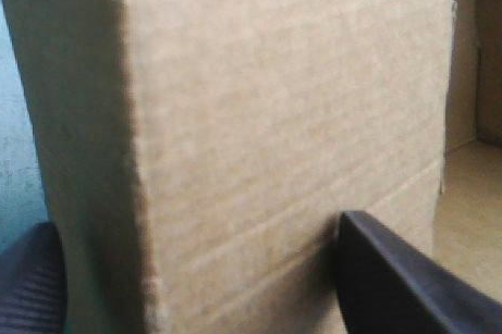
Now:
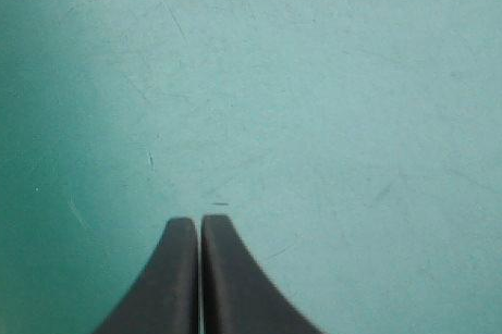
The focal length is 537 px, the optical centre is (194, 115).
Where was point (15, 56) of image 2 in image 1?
out of view
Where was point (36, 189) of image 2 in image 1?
out of view
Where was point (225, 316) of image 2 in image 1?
on the gripper
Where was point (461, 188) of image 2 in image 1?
out of view
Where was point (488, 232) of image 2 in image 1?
out of view
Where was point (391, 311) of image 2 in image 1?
out of view
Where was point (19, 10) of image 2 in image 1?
out of view
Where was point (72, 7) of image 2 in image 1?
out of view
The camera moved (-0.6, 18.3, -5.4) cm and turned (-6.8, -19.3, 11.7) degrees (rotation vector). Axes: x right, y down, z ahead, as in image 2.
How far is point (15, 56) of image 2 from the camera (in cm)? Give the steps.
Match in image 1: out of view, so can't triangulate
Estimated depth ≈ 35.8 cm
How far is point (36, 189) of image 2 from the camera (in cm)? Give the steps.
Match in image 1: out of view, so can't triangulate
Estimated depth ≈ 32.6 cm
